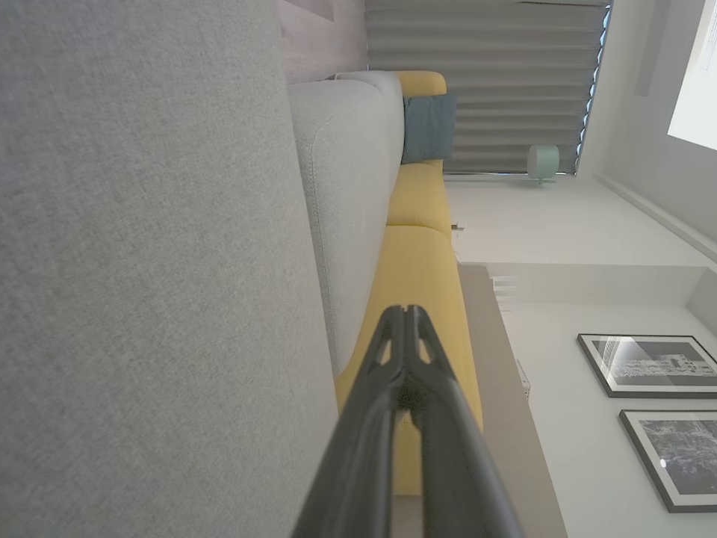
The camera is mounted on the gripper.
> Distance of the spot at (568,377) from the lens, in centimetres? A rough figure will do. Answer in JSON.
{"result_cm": 161}
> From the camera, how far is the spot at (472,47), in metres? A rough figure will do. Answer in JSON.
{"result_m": 3.20}
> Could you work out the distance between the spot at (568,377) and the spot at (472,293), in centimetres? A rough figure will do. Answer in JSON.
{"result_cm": 61}
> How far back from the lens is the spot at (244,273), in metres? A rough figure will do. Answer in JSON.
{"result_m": 0.27}
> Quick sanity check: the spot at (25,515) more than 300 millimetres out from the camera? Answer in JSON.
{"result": false}
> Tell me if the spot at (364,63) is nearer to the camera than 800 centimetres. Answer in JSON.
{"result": true}
